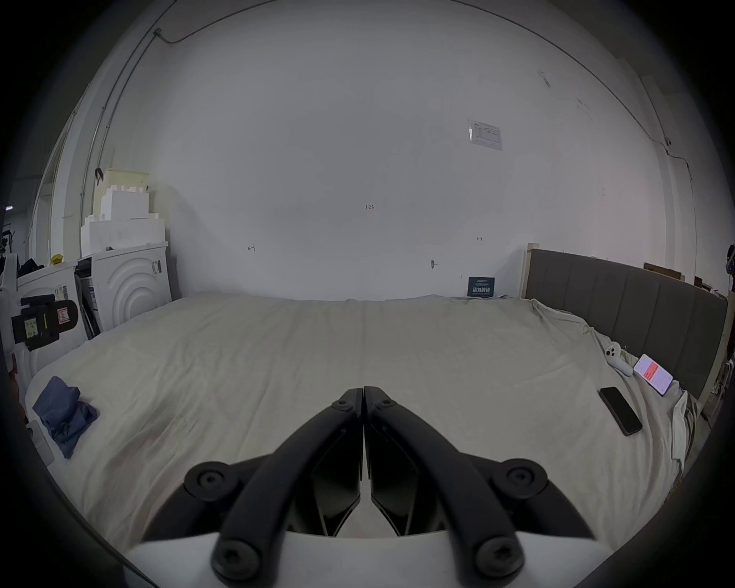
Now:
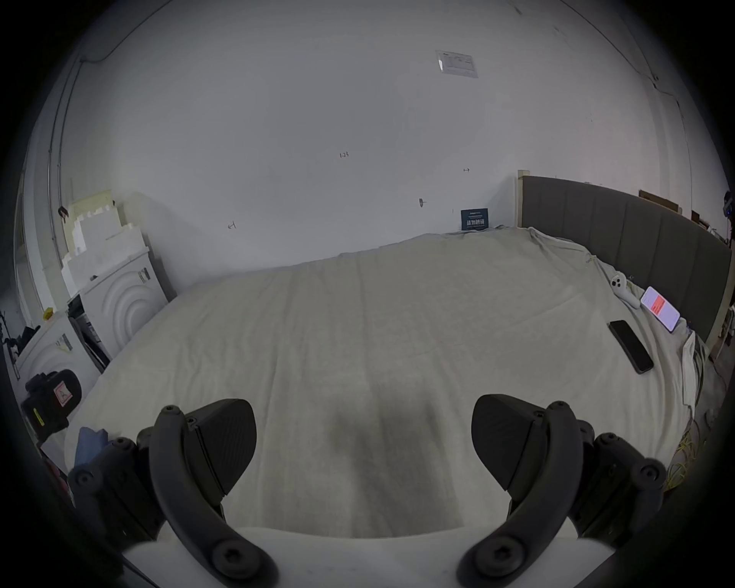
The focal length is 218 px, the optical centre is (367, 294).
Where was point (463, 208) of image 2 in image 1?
[471, 275]
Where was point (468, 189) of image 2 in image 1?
[479, 257]
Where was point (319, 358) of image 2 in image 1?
[312, 388]
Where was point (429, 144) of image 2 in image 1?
[449, 209]
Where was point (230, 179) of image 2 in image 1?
[261, 203]
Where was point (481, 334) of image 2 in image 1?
[472, 391]
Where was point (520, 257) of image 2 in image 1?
[519, 326]
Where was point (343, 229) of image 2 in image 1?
[355, 276]
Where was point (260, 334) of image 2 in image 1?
[257, 354]
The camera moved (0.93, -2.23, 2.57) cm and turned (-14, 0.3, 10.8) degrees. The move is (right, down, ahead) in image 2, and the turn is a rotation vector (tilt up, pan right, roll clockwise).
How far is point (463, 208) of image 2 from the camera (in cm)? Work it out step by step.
Match in image 1: (471, 275)
Lens distortion: too large to triangulate
Depth ≈ 103.1 cm
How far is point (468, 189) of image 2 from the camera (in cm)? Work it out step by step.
Match in image 1: (479, 257)
Lens distortion: too large to triangulate
Depth ≈ 98.4 cm
